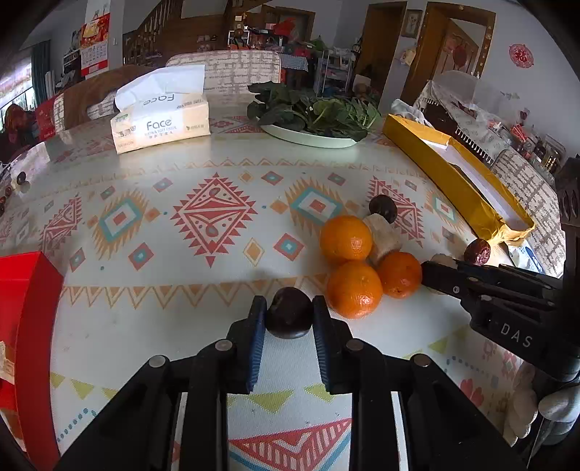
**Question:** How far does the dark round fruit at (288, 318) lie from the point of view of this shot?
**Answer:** around 10.9 cm

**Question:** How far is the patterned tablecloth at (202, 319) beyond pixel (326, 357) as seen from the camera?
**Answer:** around 4.5 cm

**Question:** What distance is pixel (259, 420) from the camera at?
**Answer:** around 8.8 cm

